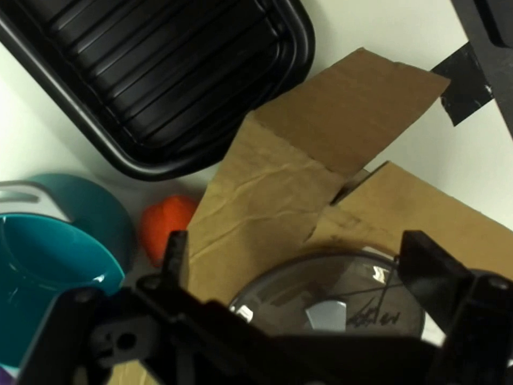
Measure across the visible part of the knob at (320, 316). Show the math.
Actual span: about 2.1 cm
Edges: (306, 316), (346, 316)
Apparent span = 346 - 306 = 40 px
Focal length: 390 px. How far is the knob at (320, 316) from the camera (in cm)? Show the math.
Distance from the camera = focal length * actual span / apparent span = 390 * 2.1 / 40 = 20.5 cm
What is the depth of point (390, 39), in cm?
26.6
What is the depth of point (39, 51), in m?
0.231
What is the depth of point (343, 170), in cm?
17.7
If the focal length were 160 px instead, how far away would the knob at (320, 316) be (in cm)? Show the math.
Distance from the camera = focal length * actual span / apparent span = 160 * 2.1 / 40 = 8.4 cm
